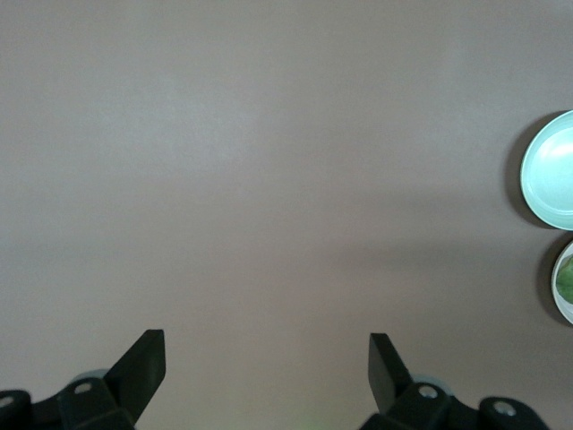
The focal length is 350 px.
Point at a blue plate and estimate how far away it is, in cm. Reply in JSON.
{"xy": [548, 160], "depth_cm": 56.8}
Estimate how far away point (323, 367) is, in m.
0.655
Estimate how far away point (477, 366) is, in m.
0.642
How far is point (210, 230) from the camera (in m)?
0.620
